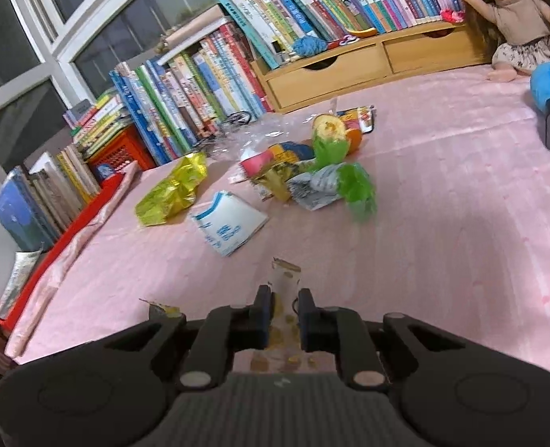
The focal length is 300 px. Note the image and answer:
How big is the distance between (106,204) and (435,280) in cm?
71.1

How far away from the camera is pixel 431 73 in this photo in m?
0.432

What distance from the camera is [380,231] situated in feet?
0.734

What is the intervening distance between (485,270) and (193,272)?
262 millimetres

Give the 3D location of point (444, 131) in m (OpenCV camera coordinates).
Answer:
(0.190, -0.104, 0.284)

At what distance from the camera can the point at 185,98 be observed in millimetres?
661

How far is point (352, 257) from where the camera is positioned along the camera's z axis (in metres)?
0.218

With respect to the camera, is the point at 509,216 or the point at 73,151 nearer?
the point at 509,216

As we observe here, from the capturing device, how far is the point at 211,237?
1.092ft

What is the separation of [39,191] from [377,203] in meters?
0.780

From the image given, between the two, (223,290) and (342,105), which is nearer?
(223,290)

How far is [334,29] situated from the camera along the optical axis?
1.706 feet

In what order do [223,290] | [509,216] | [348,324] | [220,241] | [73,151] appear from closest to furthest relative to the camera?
[348,324]
[509,216]
[223,290]
[220,241]
[73,151]

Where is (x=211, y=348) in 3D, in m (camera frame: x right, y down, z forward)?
(-0.016, 0.031, 0.068)

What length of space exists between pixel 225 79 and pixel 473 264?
0.631 m

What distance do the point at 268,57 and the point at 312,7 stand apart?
0.149 metres

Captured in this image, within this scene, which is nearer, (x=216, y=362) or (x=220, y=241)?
(x=216, y=362)

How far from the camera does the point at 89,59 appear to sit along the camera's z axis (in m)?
0.839

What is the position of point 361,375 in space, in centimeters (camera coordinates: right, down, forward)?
(1.9, 3.3, 5.7)

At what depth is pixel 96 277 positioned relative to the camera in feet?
1.350

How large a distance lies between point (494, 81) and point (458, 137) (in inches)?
7.22

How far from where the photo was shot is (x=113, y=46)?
2.729ft

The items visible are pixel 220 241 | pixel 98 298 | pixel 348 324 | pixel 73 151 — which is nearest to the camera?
pixel 348 324
